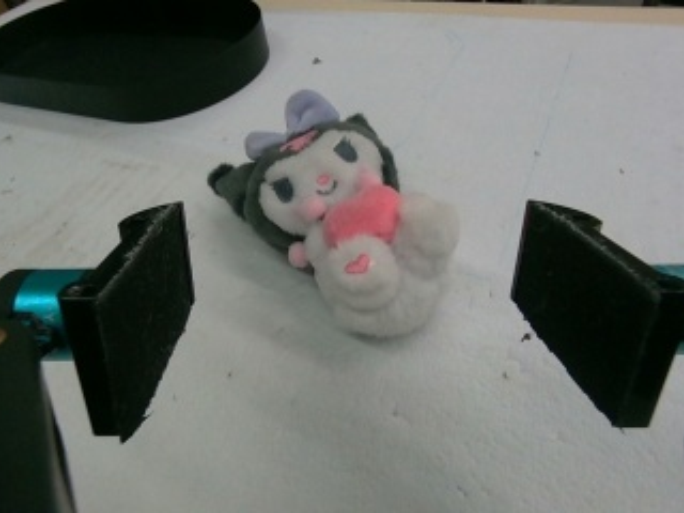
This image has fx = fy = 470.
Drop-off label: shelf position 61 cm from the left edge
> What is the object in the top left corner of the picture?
A black tray with rounded ends
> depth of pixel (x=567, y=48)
310 millimetres
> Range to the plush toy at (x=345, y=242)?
158 millimetres
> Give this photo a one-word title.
Plushie
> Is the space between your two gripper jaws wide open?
Yes, it's wide open.
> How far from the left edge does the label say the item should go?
The label says it should go 61 cm from the left edge.
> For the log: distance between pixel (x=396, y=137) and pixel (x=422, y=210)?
124 millimetres
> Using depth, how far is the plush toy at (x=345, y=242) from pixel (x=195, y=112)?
220 millimetres
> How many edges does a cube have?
Twelve edges
